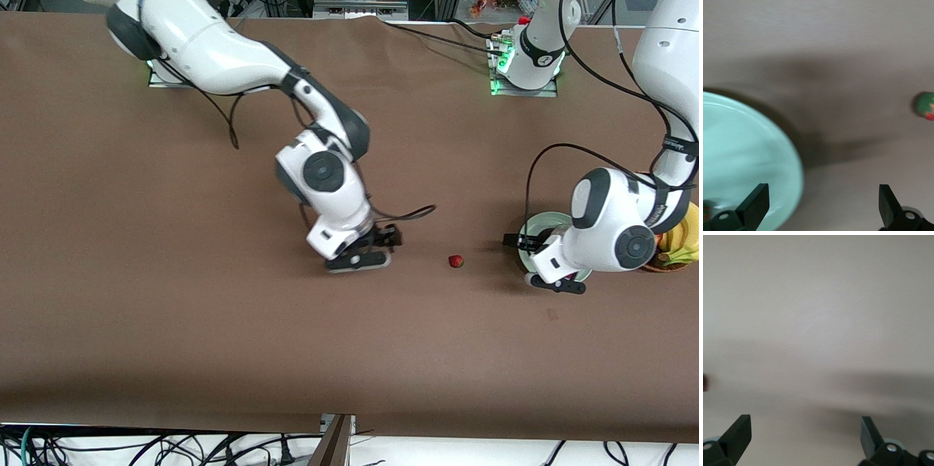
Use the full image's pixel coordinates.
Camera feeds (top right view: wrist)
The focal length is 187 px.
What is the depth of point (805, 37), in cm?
17.9
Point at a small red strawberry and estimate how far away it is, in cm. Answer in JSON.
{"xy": [931, 105], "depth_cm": 21.3}
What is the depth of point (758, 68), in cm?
18.3
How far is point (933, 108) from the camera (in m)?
0.212
